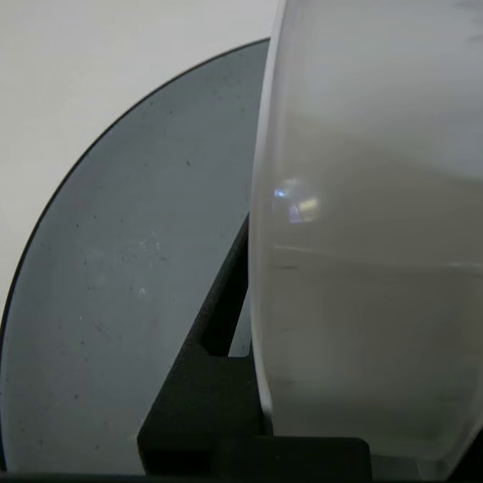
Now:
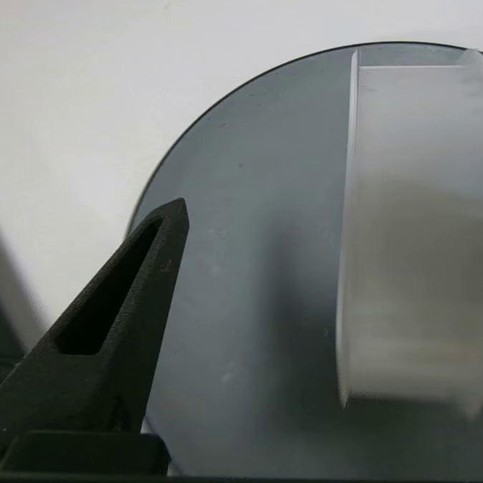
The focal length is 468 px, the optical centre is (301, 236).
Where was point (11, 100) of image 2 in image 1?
out of view
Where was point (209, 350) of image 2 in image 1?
[125, 396]
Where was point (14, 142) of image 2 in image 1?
out of view
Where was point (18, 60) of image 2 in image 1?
out of view
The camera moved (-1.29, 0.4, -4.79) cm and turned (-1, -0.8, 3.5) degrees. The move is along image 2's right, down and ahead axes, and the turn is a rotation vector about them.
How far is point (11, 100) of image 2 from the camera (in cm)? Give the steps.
Match in image 1: out of view, so can't triangulate
Estimated depth ≈ 29.1 cm
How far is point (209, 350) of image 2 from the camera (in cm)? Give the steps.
Match in image 1: (125, 396)
Lens distortion: small
Without the rotation = (125, 396) rotated by (1, 0.8, -3.5) degrees = (143, 396)
Parallax in x = 143 − 209 = -66 px
Pixels from centre = 143 − 301 = -158 px
Depth = (focal length × move right − pixels from centre × move ahead) / parallax = (468 × (-1.29) − (-158) × (-4.79)) / (-66) = (-603.72 − 756.82) / (-66) = -1360.54 / (-66) = 20.6 cm
